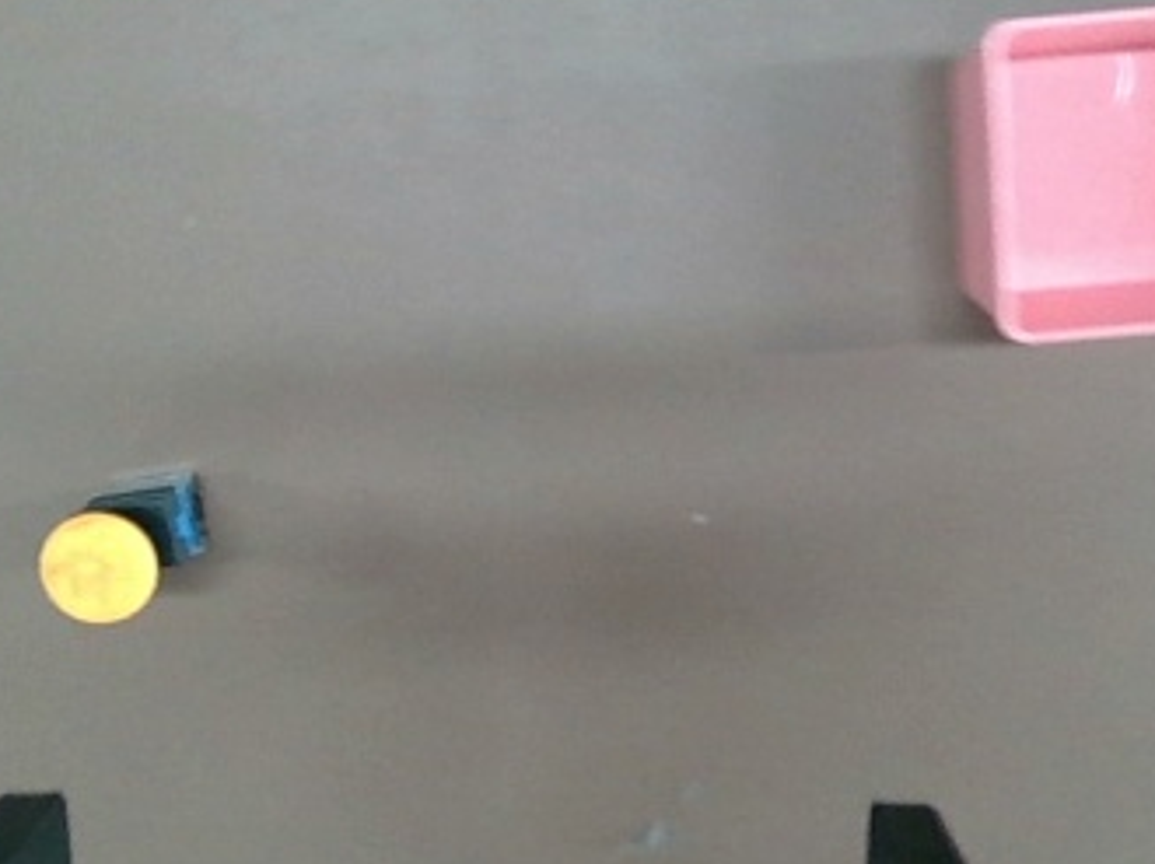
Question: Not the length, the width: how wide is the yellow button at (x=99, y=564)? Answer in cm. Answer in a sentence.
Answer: The width of the yellow button at (x=99, y=564) is 4.1 centimeters.

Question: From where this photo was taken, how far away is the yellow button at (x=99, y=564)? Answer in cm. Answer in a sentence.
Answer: From the viewpoint of this photo, the yellow button at (x=99, y=564) is 46.3 centimeters away.

